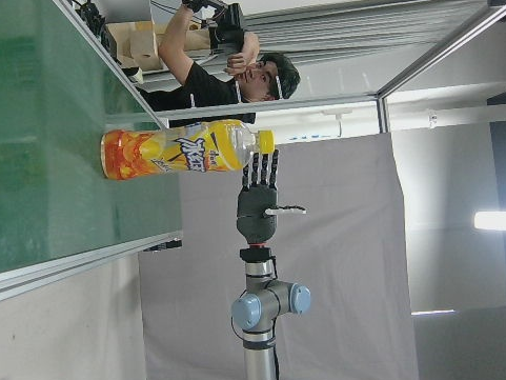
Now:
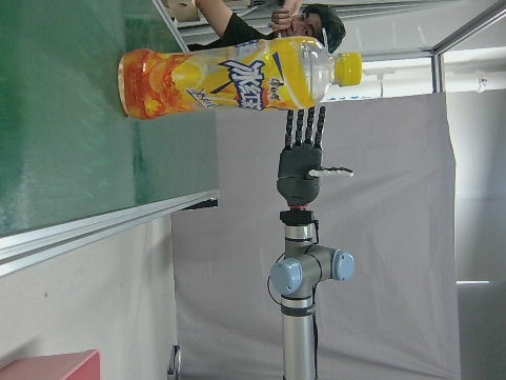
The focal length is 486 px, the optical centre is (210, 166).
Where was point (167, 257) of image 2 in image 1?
[135, 298]
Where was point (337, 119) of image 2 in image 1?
[292, 160]
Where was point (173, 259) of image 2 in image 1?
[141, 300]
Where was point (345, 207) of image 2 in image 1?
[304, 243]
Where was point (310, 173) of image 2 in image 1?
[267, 212]
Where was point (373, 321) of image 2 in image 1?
[336, 353]
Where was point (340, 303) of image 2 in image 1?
[303, 337]
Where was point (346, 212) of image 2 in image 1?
[305, 247]
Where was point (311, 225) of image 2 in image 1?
[270, 261]
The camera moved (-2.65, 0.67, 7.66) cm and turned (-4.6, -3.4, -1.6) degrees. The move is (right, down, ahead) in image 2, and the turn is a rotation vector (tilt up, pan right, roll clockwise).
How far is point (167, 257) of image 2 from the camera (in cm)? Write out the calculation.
In image 1: (135, 298)
Lens distortion: small
Corrected for the turn = (135, 298) rotated by (4.6, 3.4, 1.6) degrees = (162, 254)
Disparity in x = 162 - 167 = -5 px, too small to triangulate
Depth by eye: about 157.1 cm
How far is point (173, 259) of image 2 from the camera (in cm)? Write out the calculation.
In image 1: (141, 300)
Lens distortion: small
Corrected for the turn = (141, 300) rotated by (4.6, 3.4, 1.6) degrees = (168, 257)
Disparity in x = 168 - 173 = -5 px, too small to triangulate
Depth by eye: about 165.2 cm
